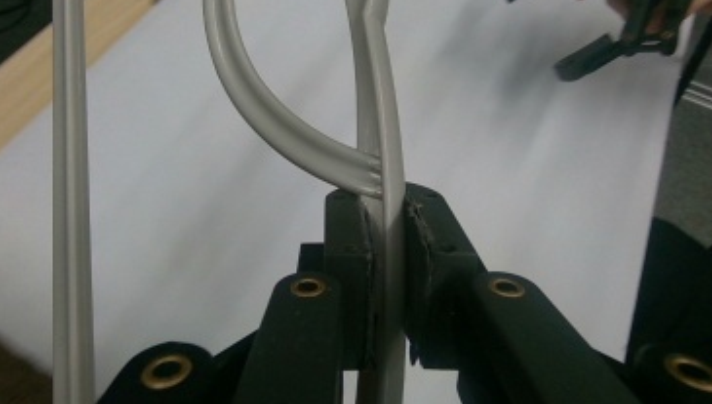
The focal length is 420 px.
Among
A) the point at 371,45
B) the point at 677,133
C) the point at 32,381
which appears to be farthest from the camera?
the point at 677,133

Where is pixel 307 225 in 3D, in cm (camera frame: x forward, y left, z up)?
(32.9, 3.8, -1.8)

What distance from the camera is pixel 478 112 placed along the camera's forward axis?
0.388m

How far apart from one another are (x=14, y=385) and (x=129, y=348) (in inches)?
2.85

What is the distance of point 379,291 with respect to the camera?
0.089 m

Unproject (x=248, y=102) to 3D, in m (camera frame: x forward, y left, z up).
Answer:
(0.098, 0.025, 0.023)

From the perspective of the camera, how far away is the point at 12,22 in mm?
1300

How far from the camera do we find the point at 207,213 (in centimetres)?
32.9

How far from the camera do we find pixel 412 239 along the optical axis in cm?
8.7

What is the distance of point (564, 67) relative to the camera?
0.313 meters

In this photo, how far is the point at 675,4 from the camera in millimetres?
283

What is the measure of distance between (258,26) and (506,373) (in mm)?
437

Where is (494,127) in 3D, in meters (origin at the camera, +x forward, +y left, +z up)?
(0.381, -0.124, 0.067)

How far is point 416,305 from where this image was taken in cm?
8.3

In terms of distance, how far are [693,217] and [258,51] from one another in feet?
3.970

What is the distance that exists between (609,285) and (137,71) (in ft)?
1.452

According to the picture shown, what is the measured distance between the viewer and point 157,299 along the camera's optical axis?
11.69 inches

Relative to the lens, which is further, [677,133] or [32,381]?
[677,133]

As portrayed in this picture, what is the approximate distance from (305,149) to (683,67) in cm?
50.6

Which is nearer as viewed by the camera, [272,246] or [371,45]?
[371,45]

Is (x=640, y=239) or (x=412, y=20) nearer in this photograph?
(x=640, y=239)

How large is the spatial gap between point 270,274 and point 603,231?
265mm

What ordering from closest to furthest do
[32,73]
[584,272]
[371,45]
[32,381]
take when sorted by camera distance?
[371,45]
[32,381]
[584,272]
[32,73]
